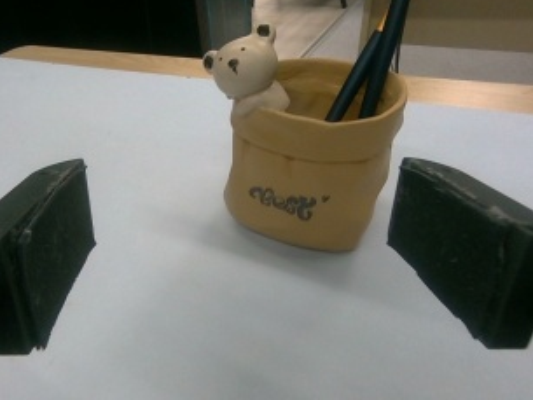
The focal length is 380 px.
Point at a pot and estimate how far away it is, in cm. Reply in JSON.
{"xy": [311, 168], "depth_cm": 16.2}
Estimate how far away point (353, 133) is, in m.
0.149
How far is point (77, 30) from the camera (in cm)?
139.9
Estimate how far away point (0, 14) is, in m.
1.248
